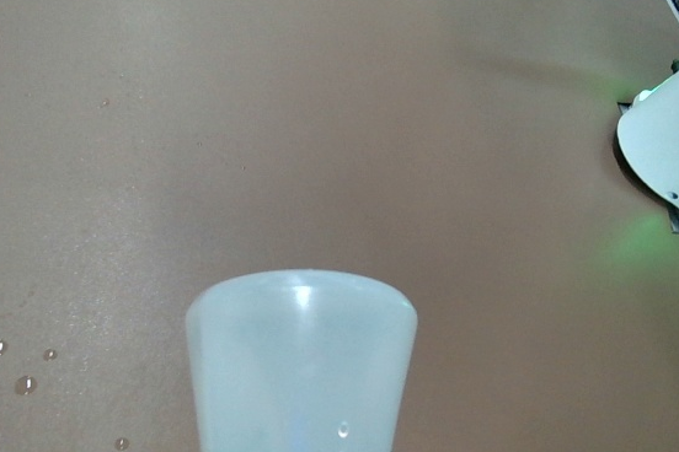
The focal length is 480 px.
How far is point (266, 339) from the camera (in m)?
0.126
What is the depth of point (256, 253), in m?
0.364
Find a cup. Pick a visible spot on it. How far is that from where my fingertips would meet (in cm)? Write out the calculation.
Where the fingertips would meet: pixel (309, 451), depth ≈ 16.4 cm
Cup: pixel (301, 353), depth ≈ 12.5 cm
Ahead = object depth − fingertip depth = 12.5 − 16.4 = -3.9 cm
Right of the fingertips ≈ 0.1 cm
Down from the fingertips ≈ -4.0 cm
Distance = √(ahead² + right² + down²) = √((-3.9)² + 0.1² + (-4.0)²) = 5.6 cm
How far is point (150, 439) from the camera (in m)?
0.292
